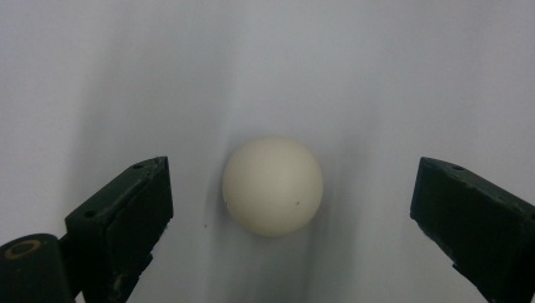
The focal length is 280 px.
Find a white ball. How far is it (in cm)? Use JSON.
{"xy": [274, 188], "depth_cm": 10.0}
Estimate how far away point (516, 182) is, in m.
0.13
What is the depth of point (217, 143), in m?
0.14
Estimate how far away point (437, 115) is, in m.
0.14
